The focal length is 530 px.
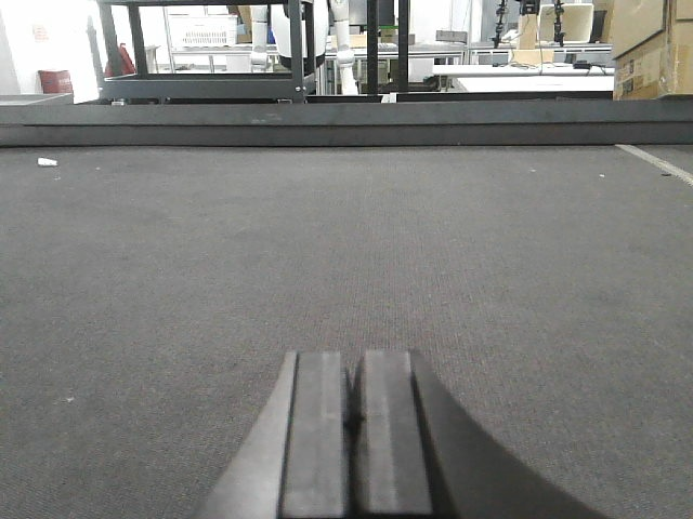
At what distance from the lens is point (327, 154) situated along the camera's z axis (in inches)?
36.61

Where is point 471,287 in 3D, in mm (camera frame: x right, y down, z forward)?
(108, 39, 465)

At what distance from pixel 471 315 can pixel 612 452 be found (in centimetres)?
15.2

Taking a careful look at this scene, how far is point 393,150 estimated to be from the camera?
93.9 cm

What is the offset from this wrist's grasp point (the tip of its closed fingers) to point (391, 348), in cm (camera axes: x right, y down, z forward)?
(3.2, 4.6, 25.8)

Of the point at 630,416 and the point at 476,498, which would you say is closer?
the point at 476,498

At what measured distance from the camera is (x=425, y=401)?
9.4 centimetres

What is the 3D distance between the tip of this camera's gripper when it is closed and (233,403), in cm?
23.1

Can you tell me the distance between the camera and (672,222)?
595mm

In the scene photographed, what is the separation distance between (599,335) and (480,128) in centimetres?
62.0

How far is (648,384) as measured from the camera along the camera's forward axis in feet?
1.102

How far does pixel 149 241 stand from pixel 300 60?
1.151 meters

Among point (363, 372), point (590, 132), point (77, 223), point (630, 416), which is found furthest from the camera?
point (590, 132)

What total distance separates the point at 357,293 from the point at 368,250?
0.320 feet

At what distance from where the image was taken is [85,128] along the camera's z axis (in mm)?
1020

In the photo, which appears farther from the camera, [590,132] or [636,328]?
[590,132]

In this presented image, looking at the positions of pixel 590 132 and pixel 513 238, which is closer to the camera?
pixel 513 238

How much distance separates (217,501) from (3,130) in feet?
3.895

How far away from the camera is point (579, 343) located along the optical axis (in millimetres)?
380

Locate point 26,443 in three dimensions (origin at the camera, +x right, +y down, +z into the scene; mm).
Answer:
(-180, 114, 303)

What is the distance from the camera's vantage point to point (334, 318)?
0.422 meters

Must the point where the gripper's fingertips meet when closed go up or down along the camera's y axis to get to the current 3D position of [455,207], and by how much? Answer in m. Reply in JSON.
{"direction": "up", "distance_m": 0.073}

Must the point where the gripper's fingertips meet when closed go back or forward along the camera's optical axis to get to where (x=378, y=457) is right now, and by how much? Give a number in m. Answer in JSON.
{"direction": "back", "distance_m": 0.032}

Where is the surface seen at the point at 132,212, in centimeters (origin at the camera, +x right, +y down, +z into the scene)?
(-26.7, -3.7, 67.2)

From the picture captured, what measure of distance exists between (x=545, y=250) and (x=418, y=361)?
18.27 inches

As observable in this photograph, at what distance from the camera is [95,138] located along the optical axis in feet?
3.361

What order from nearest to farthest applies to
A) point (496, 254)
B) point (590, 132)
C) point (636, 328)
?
point (636, 328)
point (496, 254)
point (590, 132)
